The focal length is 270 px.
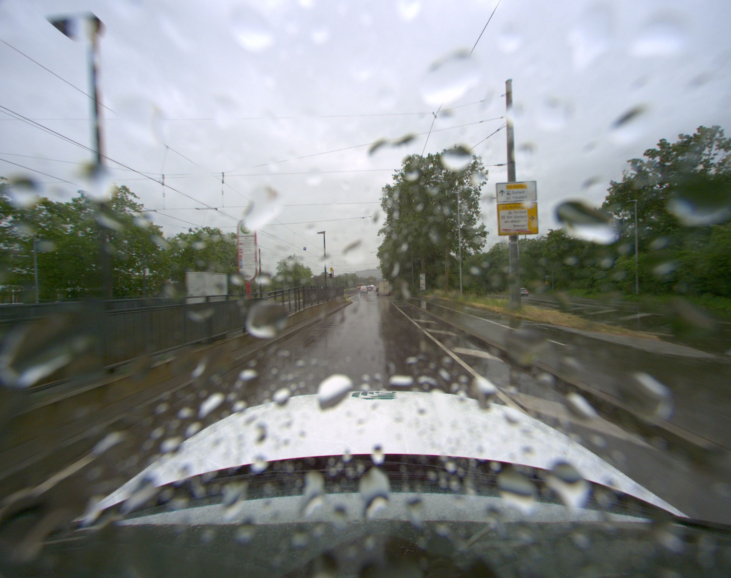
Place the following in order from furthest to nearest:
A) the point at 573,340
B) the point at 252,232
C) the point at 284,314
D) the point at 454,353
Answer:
the point at 573,340, the point at 284,314, the point at 252,232, the point at 454,353

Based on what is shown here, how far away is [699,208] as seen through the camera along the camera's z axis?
23.9m

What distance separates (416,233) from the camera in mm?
24091

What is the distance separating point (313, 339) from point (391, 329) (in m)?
3.10

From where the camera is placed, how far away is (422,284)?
3909 centimetres

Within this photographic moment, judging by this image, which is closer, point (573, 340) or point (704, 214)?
point (573, 340)

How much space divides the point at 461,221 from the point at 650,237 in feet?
80.4

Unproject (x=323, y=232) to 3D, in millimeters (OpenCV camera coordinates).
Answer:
(-3158, -3691, 18531)

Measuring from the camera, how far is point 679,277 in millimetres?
19444

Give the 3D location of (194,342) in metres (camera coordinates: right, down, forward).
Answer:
(-3.30, 1.02, 5.12)

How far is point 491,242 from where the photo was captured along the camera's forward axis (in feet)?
44.4

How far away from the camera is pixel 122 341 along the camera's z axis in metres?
3.64

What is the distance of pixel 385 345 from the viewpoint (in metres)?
7.20

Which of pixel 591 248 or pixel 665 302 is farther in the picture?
pixel 591 248

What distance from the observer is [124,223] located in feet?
94.9

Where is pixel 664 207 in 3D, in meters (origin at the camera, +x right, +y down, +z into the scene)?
(27.25, -7.34, 25.40)

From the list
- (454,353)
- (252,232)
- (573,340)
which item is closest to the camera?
(454,353)

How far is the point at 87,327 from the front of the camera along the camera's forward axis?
459 inches

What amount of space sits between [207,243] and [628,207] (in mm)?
59474

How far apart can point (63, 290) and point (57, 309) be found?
21662 mm

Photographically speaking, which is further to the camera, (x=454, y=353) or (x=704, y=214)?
(x=704, y=214)

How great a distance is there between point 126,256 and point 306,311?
32505 mm

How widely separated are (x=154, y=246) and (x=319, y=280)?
2502cm
